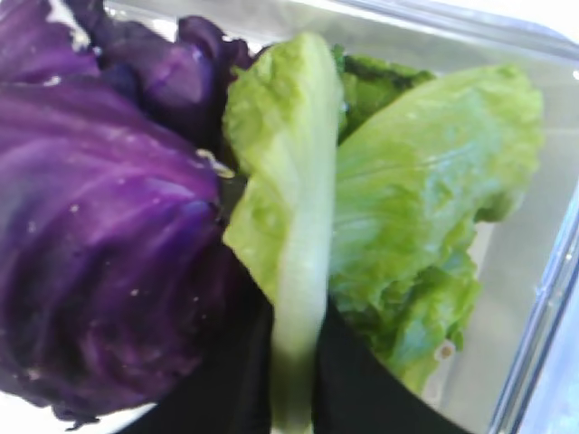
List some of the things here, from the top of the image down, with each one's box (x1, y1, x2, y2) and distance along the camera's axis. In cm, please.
1. purple cabbage: [0, 0, 98, 83], 10.1 cm
2. purple cabbage: [68, 0, 252, 155], 10.5 cm
3. purple cabbage: [0, 79, 242, 421], 8.3 cm

